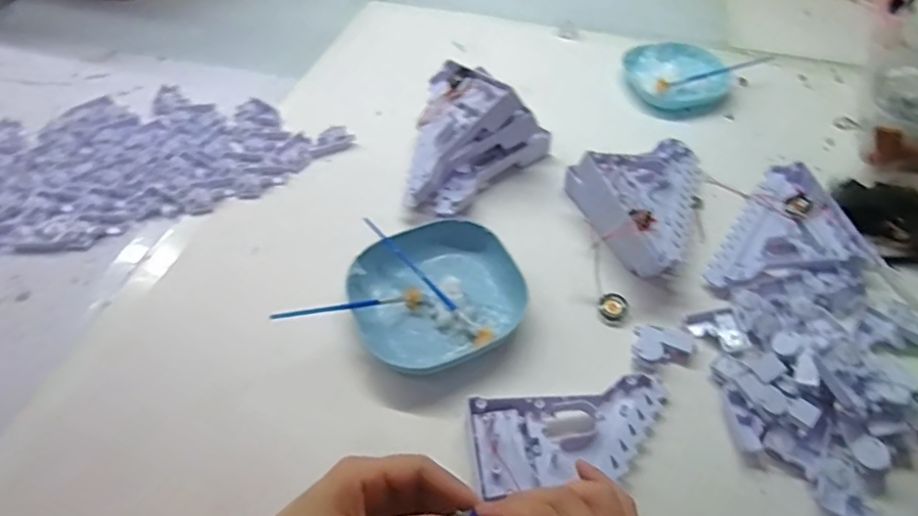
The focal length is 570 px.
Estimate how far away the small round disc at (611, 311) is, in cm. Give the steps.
Opposite edges: (613, 292), (613, 326)
True size across the line of sight ≈ 3.0 cm
Size in the image = 326 − 292 = 34 px
Distance = focal length × true size ÷ size in the image = 570 × 3.0 ÷ 34 = 50.3 cm
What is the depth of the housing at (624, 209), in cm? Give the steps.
Opposite edges: (661, 141), (661, 277)
True size across the line of sight ≈ 13.5 cm
Size in the image = 277 − 141 = 136 px
Distance = focal length × true size ÷ size in the image = 570 × 13.5 ÷ 136 = 56.6 cm
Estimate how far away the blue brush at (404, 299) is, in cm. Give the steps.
Opposite edges: (271, 314), (425, 299)
True size across the line of sight ≈ 12.8 cm
Size in the image = √((425 − 271)² + (314 − 299)²) = 155 px
Distance = focal length × true size ÷ size in the image = 570 × 12.8 ÷ 155 = 47.1 cm
